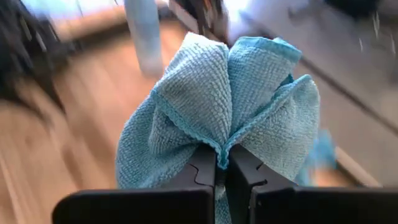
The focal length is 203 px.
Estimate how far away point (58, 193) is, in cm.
33.1
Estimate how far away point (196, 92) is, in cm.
9.4
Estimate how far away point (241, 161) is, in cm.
7.7
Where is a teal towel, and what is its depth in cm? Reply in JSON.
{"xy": [224, 106], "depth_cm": 9.4}
